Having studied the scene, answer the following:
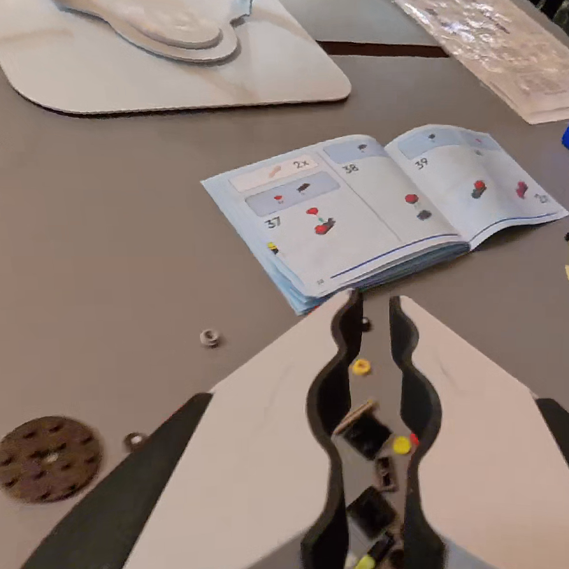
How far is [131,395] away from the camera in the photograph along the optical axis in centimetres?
21.9

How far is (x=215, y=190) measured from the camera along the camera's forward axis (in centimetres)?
30.8

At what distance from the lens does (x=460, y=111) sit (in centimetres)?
44.9

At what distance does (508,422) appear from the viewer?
81 millimetres

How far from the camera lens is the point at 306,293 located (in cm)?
25.8

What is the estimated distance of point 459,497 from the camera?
0.224 feet

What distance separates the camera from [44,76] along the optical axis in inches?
13.29
